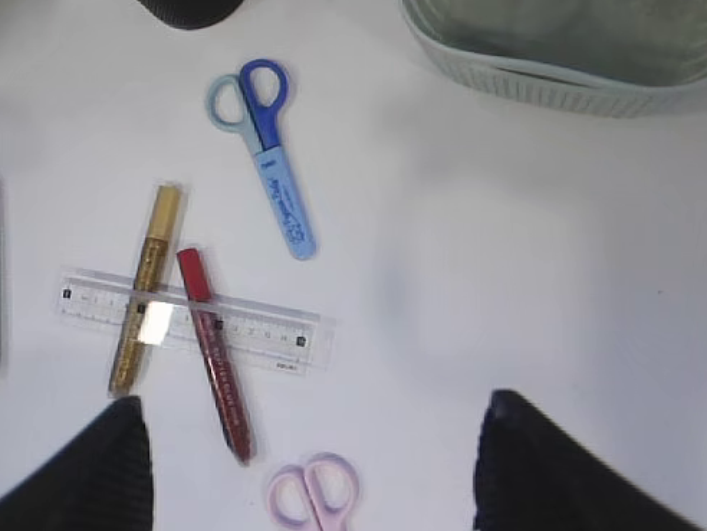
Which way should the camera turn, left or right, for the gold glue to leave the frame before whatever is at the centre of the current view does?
right

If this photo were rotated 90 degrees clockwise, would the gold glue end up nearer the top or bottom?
top

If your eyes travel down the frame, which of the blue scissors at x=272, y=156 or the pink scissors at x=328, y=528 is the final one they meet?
the pink scissors

